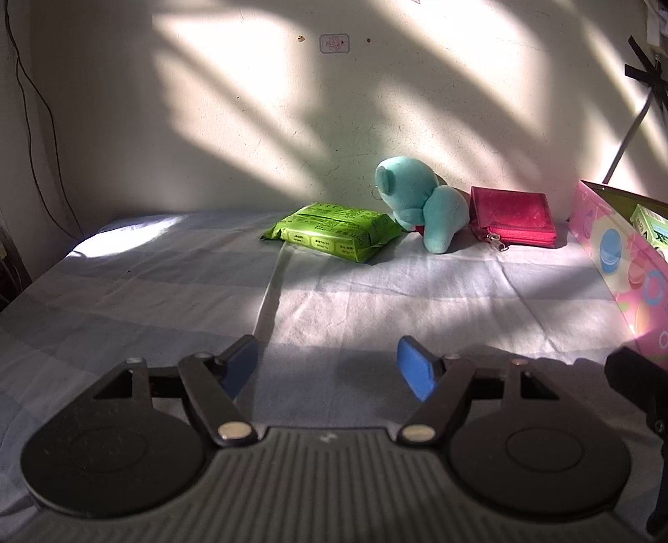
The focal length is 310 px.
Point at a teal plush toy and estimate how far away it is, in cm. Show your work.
Pixel: (426, 203)
Endpoints: (379, 164), (456, 232)
Size in pixels = sqrt((456 - 379)**2 + (232 - 164)**2) = 103 px
True size ~ 10.2 cm
Depth = focal length * true size / size in pixels = 310 * 10.2 / 103 = 30.7 cm
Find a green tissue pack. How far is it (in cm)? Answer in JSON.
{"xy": [336, 234], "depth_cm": 29.2}
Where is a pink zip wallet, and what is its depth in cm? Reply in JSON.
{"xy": [514, 217], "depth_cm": 29.8}
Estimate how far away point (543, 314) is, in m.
0.203
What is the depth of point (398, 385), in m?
0.172
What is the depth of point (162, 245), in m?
0.355
